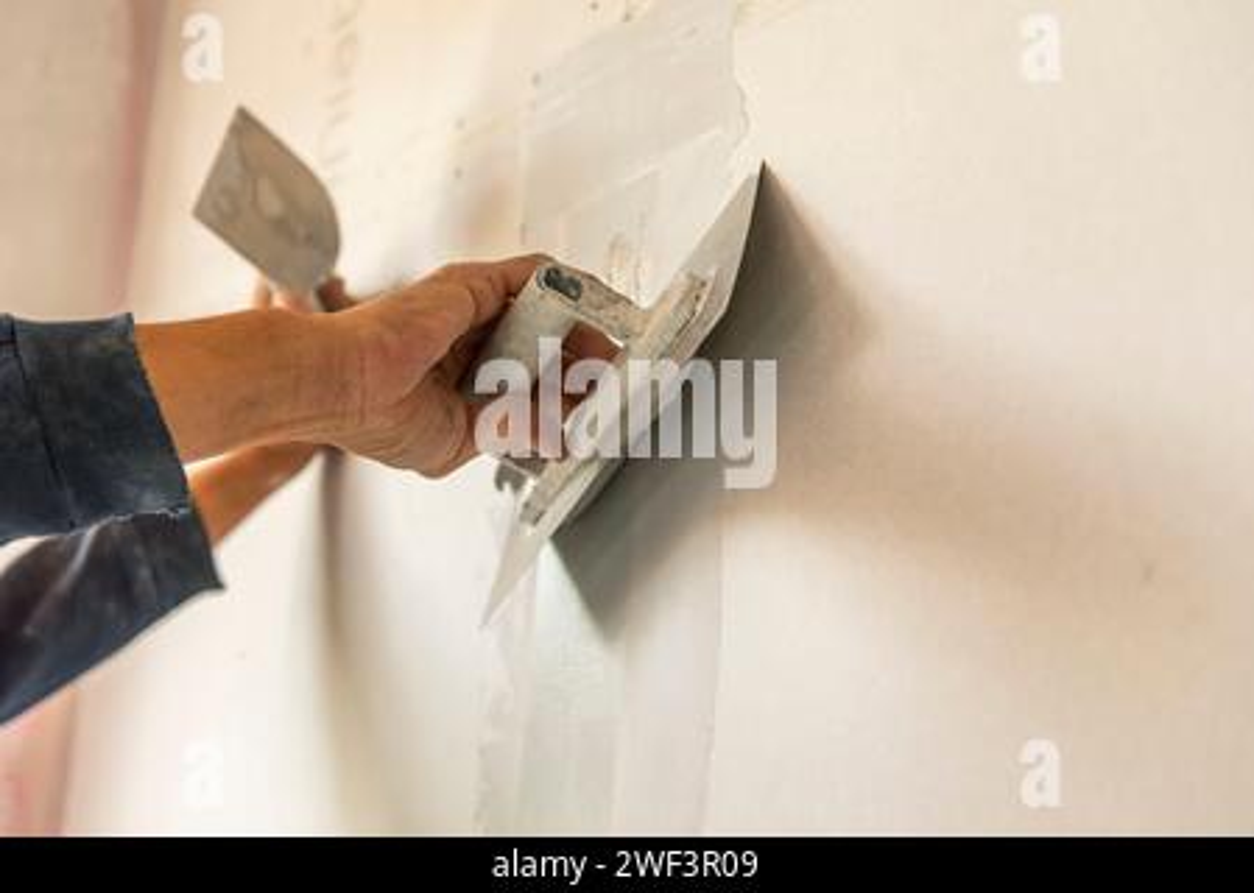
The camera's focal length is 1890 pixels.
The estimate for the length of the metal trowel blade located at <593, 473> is 0.239 m.
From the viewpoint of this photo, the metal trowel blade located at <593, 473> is 0.903 m away.
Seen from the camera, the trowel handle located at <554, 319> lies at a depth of 0.865 m.
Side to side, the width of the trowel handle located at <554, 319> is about 0.030 m.
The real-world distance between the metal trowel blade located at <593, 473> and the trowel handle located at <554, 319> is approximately 0.082 m.
